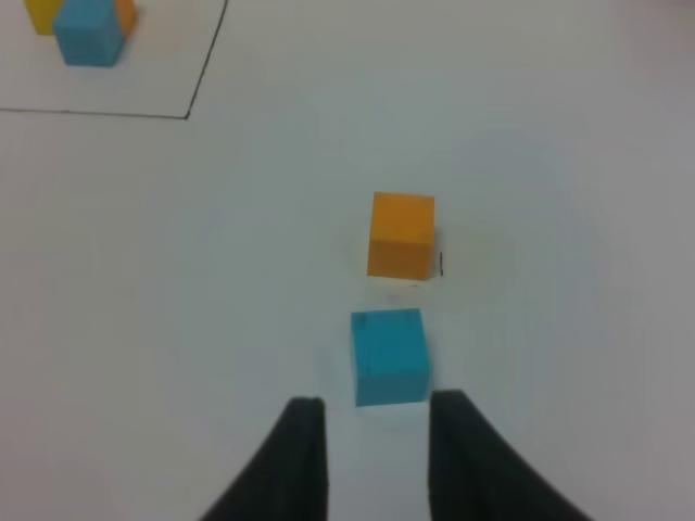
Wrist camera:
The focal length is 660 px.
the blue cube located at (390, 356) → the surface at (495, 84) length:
31 cm
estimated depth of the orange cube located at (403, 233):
41 cm
